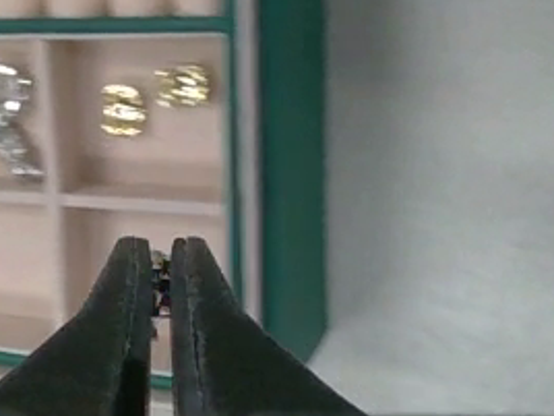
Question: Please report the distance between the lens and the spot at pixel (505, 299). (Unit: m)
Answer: 0.252m.

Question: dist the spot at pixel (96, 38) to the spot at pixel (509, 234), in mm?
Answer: 120mm.

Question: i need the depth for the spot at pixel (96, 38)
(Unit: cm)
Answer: 21.2cm.

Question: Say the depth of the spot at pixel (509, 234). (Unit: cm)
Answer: 24.8cm.

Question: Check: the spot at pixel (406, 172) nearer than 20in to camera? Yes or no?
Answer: Yes.

